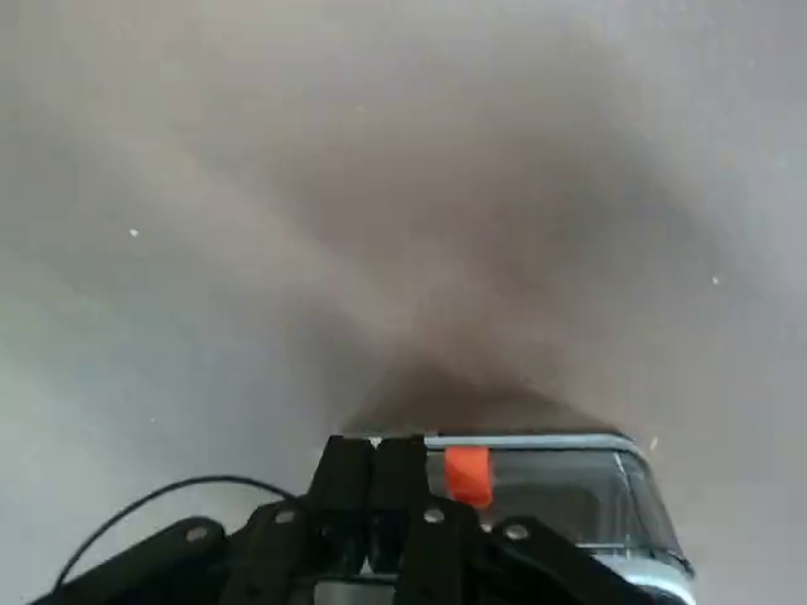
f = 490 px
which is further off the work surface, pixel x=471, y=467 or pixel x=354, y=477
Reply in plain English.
Pixel x=354, y=477 is higher.
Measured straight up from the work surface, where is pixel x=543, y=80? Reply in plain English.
Its height is 0.0 cm.
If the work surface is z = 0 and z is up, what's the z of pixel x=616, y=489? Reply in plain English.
It's 2.2 cm up.
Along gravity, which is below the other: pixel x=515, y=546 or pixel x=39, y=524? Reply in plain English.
It's pixel x=39, y=524.
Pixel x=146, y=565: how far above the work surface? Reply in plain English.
It's 9.8 cm up.
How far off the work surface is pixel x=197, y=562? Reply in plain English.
Its height is 9.5 cm.
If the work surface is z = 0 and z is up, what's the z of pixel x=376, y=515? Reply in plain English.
Its height is 7.4 cm.
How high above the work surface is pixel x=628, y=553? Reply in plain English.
It's 4.7 cm up.
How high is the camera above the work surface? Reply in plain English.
The camera is at 14.2 cm.
